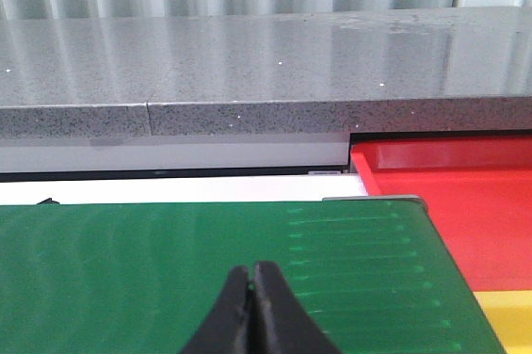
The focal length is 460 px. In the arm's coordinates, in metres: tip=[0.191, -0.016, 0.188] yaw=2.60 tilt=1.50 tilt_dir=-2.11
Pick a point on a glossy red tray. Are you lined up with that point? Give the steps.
Glossy red tray: pixel (477, 214)
Spot straight below the gripper: below the picture
Gap right in the picture ~ 0.218 m
Gap up in the picture ~ 0.312 m
Picture right, in the arm's axes = (cos(yaw), sin(yaw)) = (cos(2.60), sin(2.60)) = (-0.857, 0.516)
Picture up, in the arm's axes = (-sin(yaw), cos(yaw)) = (-0.516, -0.857)
Move = gap right * picture right + gap up * picture up = 0.218 * (-0.857, 0.516) + 0.312 * (-0.516, -0.857) = (-0.348, -0.155) m
New position = tip + move = (0.191, -0.016) + (-0.348, -0.155) = (-0.157, -0.171) m
Length of the move = sqrt((-0.348)**2 + (-0.155)**2) = 0.381 m
Lined up (within 0.02 m)? 0.381 >= 0.02, so no
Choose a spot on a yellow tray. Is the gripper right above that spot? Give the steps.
Yellow tray: pixel (515, 336)
Spot straight below the gripper: below the picture
Gap right in the picture ~ 0.172 m
Gap up in the picture ~ 0.149 m
Picture right, in the arm's axes = (cos(yaw), sin(yaw)) = (cos(2.60), sin(2.60)) = (-0.857, 0.516)
Picture up, in the arm's axes = (-sin(yaw), cos(yaw)) = (-0.516, -0.857)
Move = gap right * picture right + gap up * picture up = 0.172 * (-0.857, 0.516) + 0.149 * (-0.516, -0.857) = (-0.224, -0.039) m
New position = tip + move = (0.191, -0.016) + (-0.224, -0.039) = (-0.033, -0.055) m
Length of the move = sqrt((-0.224)**2 + (-0.039)**2) = 0.227 m
Lined up (within 0.02 m)? 0.227 >= 0.02, so no
